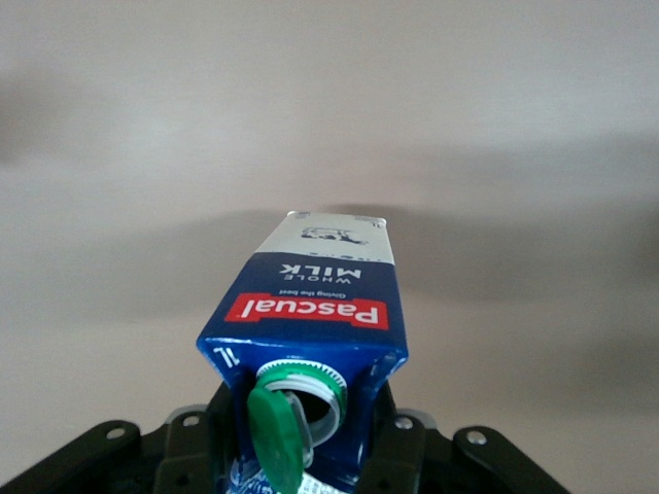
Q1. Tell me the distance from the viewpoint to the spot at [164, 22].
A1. About 343 millimetres

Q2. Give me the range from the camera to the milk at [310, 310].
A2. About 142 millimetres

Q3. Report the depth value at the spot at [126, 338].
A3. About 419 millimetres

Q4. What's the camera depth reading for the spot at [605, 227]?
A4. About 391 millimetres

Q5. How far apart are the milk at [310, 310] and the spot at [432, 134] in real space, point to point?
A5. About 278 millimetres

